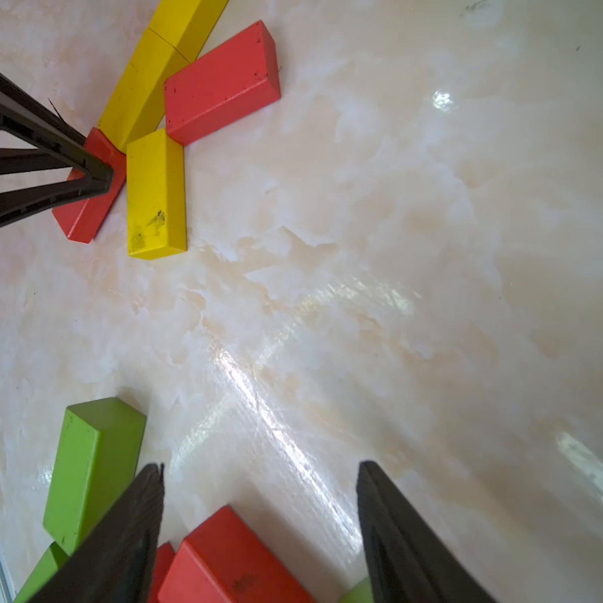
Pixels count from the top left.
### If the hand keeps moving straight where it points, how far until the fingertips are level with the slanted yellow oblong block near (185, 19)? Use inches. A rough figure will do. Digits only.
6

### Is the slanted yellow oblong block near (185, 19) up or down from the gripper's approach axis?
up

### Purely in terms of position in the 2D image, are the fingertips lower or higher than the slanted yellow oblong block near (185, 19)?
lower

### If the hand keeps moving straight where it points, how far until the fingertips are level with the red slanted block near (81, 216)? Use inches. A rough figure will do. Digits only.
6

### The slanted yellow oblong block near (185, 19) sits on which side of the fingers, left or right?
left

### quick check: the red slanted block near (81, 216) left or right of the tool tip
left

